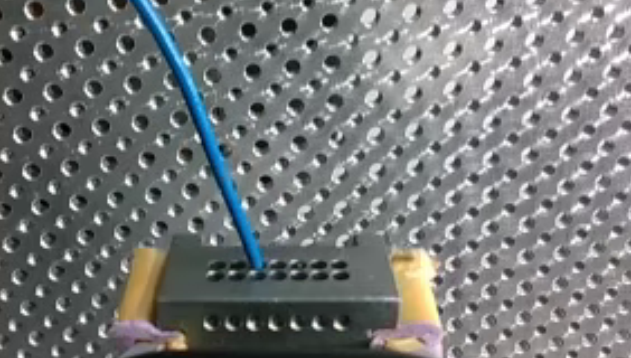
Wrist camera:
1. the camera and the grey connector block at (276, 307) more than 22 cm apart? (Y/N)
N
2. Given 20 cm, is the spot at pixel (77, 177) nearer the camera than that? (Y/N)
N
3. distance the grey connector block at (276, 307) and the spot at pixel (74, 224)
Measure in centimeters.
27 cm
